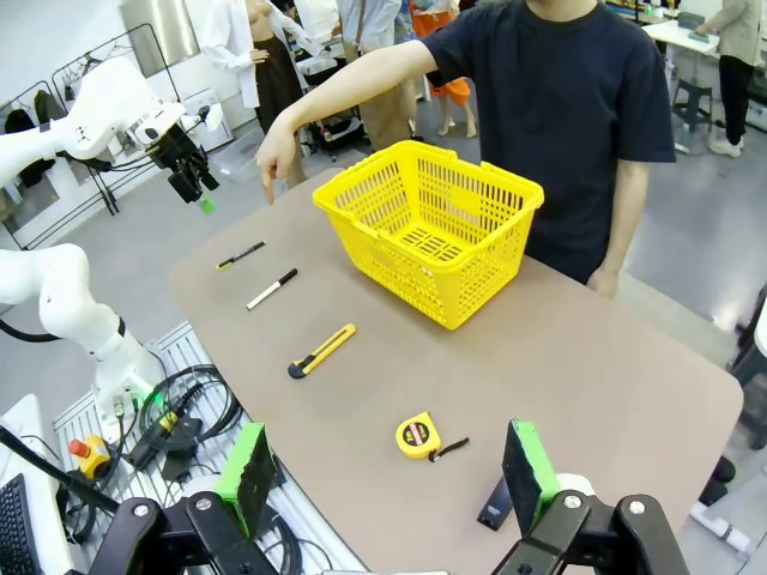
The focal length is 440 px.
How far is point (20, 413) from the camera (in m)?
0.882
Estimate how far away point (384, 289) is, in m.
0.848
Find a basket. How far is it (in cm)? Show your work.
Location: (435, 224)
Edge pixels: (355, 165), (516, 272)
Size in the image = √((516 − 355)² + (272 − 165)²) = 193 px
Physical size ≈ 37.1 cm
Distance from the camera = focal length × physical size ÷ size in the image = 440 × 37.1 ÷ 193 = 84.6 cm
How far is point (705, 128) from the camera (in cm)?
284.2
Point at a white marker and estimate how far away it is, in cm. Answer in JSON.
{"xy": [291, 274], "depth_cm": 92.3}
